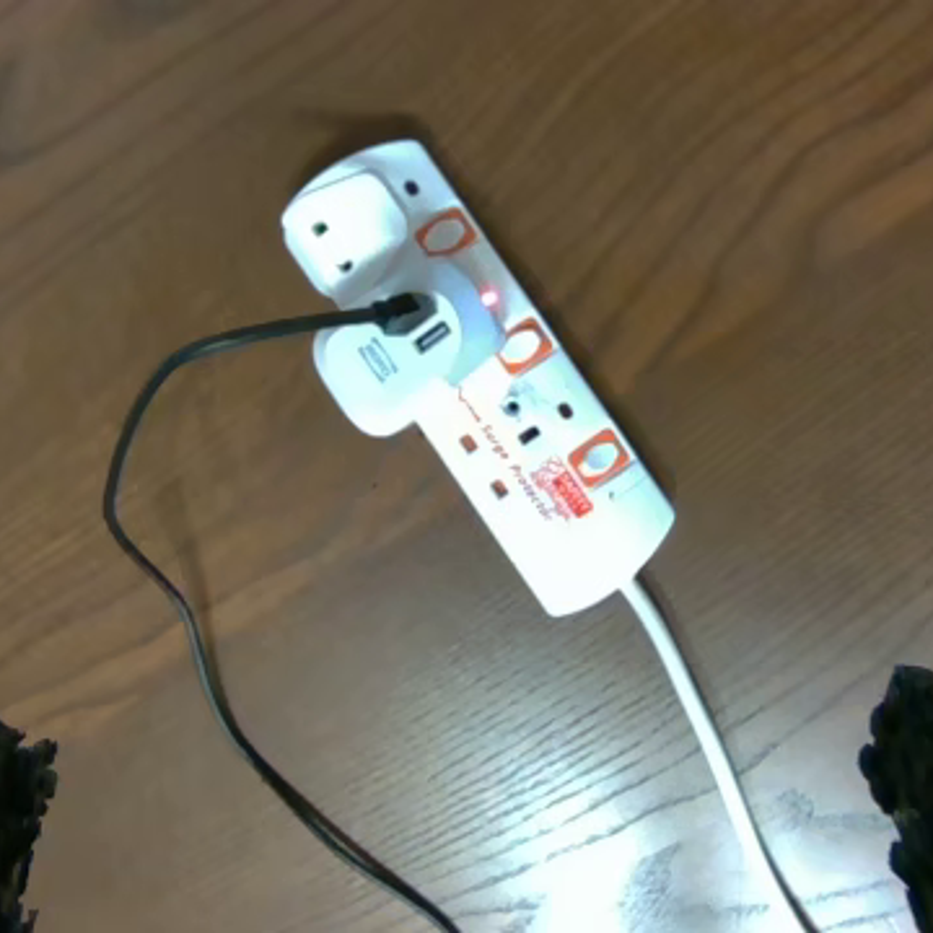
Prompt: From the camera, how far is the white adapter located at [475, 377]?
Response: ~33.8 cm

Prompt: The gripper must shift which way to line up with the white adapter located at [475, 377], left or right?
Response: right

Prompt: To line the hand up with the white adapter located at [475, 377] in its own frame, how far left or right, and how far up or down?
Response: 2.1 cm to the right; 3.8 cm down

